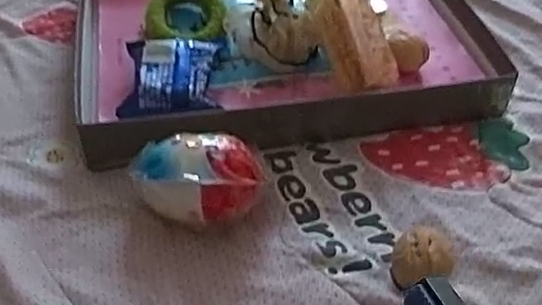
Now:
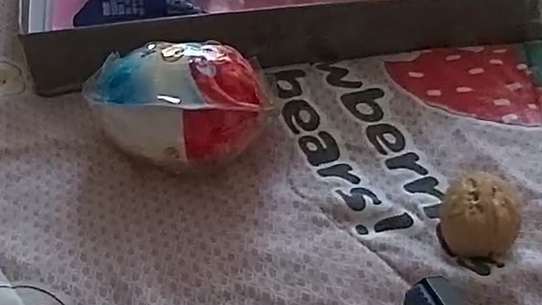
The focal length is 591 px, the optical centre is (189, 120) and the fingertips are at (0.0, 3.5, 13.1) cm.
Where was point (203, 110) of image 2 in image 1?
[215, 185]
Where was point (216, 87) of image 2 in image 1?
[225, 168]
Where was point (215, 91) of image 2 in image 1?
[224, 170]
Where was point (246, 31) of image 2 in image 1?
[251, 121]
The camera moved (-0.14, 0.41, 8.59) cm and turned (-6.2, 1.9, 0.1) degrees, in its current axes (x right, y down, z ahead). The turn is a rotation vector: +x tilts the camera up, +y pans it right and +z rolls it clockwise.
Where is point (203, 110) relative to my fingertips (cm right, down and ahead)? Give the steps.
Same point in image 1: (215, 185)
Lens distortion: too large to triangulate
Depth by eye ≈ 21.6 cm
Right of the camera = (x - centre x) * depth / focal length = (203 - 189) * 21.6 / 591 = 0.5 cm
Down from the camera = (y - centre y) * depth / focal length = (110 - 120) * 21.6 / 591 = -0.4 cm
Offset = (right, down, depth) - fingertips = (0.5, -0.4, 21.6) - (0.0, 3.5, 13.1) = (0.5, -3.9, 8.5) cm
If I closed now, would that point be between the fingertips? no
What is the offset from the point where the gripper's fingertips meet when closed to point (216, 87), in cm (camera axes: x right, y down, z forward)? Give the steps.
Same point in image 1: (225, 168)
Lens distortion: too large to triangulate
Depth by eye ≈ 21.9 cm
Right of the camera = (x - centre x) * depth / focal length = (216 - 189) * 21.9 / 591 = 1.0 cm
Down from the camera = (y - centre y) * depth / focal length = (87 - 120) * 21.9 / 591 = -1.2 cm
Offset = (right, down, depth) - fingertips = (1.0, -1.2, 21.9) - (0.0, 3.5, 13.1) = (1.0, -4.7, 8.8) cm
If I closed now, would that point be between the fingertips? no
